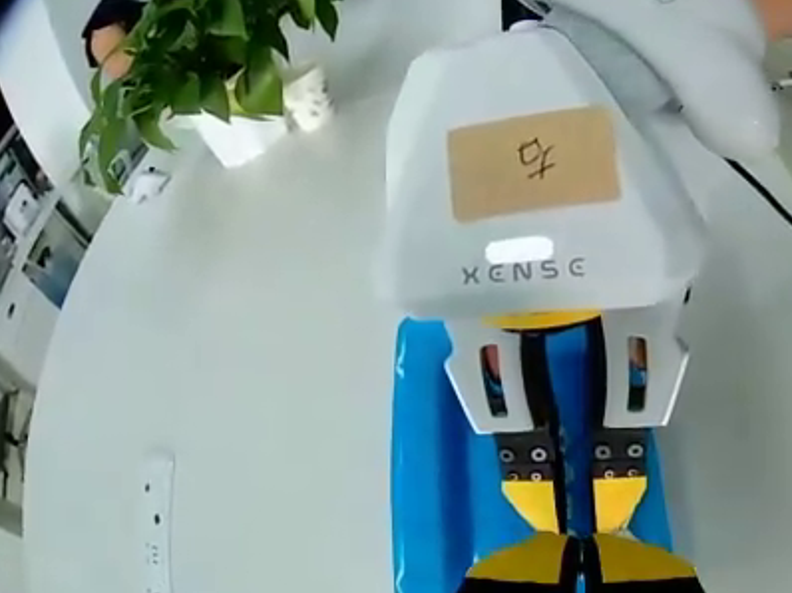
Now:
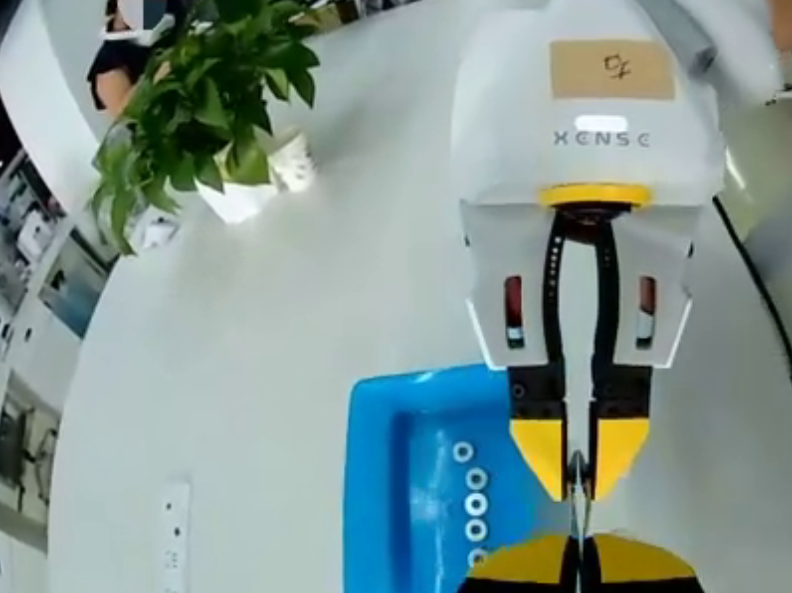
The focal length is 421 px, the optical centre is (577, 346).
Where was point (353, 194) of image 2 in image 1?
[377, 130]
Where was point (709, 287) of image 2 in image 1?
[787, 238]
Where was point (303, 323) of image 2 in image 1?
[320, 264]
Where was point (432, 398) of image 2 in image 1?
hidden
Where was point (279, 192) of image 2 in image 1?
[289, 131]
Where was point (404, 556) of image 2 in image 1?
[467, 543]
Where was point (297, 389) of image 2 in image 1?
[313, 339]
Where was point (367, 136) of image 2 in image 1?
[388, 78]
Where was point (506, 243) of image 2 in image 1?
moved
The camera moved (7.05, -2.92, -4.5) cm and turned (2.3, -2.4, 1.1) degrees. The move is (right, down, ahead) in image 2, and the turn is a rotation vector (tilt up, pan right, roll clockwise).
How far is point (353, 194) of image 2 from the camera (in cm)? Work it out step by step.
Same point in image 1: (377, 130)
Lens distortion: too large to triangulate
Estimated depth ≈ 44.8 cm
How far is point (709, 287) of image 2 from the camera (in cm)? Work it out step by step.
Same point in image 1: (787, 238)
Lens distortion: too large to triangulate
Estimated depth ≈ 35.0 cm
